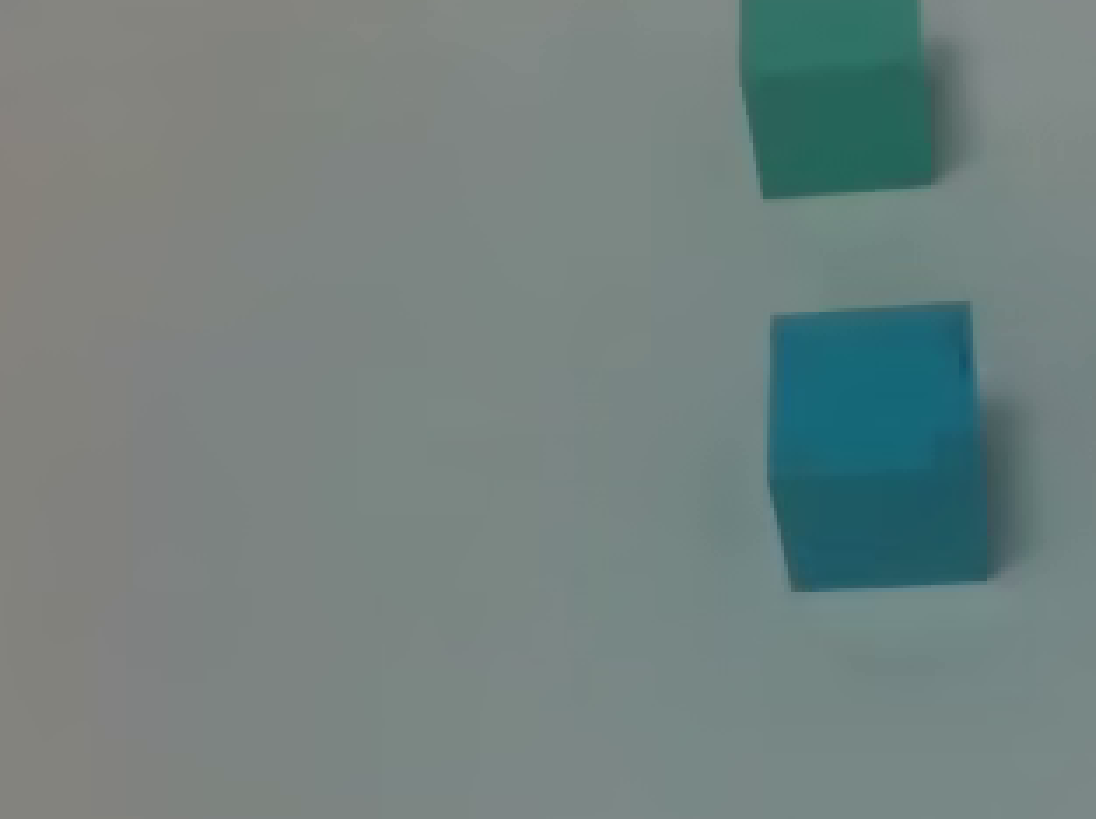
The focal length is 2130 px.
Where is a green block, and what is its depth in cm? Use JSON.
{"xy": [838, 89], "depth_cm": 44.2}
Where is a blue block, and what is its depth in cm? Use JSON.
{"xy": [877, 404], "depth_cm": 38.2}
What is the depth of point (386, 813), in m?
0.380
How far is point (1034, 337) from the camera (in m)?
0.439
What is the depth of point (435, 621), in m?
0.406
